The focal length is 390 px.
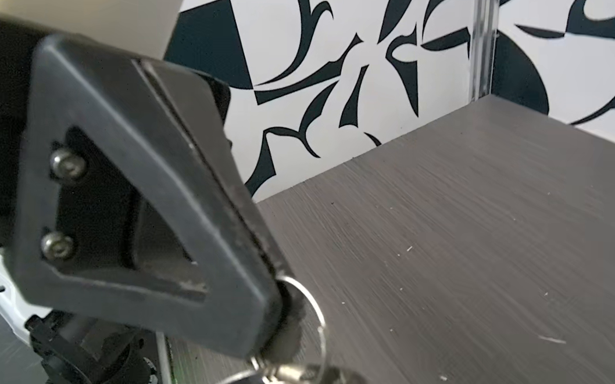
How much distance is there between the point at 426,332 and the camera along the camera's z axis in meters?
0.424

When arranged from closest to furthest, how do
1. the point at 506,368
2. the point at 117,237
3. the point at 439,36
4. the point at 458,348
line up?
the point at 117,237 → the point at 506,368 → the point at 458,348 → the point at 439,36

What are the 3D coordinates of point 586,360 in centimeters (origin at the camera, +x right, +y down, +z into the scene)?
(26.6, 15.2, 37.0)

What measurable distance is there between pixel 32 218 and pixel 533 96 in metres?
0.851

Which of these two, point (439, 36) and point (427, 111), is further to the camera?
point (427, 111)

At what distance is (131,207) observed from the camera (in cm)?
11.0

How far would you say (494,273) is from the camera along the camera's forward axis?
1.539 ft

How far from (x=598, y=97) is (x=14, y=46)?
790 millimetres

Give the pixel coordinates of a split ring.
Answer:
[313, 309]

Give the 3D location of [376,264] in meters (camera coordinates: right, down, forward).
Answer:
(0.090, 0.092, 0.516)

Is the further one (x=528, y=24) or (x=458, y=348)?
(x=528, y=24)

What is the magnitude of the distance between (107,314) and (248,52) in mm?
602

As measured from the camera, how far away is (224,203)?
85 mm

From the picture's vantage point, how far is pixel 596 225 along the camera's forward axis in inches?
19.56

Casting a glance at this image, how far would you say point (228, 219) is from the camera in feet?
0.266

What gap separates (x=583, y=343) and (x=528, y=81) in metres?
0.529

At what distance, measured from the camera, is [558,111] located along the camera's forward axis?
731 millimetres

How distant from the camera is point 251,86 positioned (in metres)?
0.674
